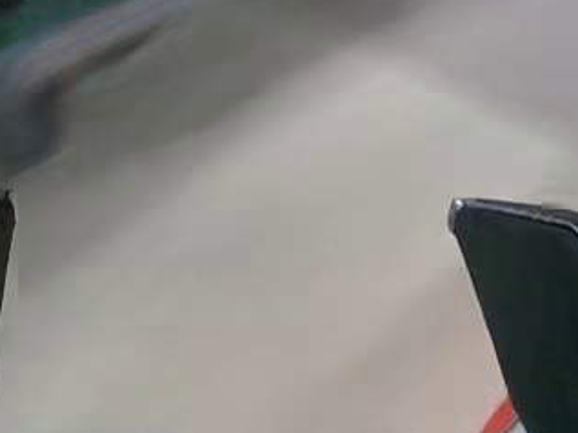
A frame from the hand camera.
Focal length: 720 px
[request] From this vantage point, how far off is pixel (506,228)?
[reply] 3.8 in.
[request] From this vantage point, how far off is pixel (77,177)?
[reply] 13.9 in.
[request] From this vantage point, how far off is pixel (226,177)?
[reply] 13.7 in.
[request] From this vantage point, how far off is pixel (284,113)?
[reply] 14.7 in.
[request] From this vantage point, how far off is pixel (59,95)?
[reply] 15.5 in.
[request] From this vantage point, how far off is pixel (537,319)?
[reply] 3.6 in.
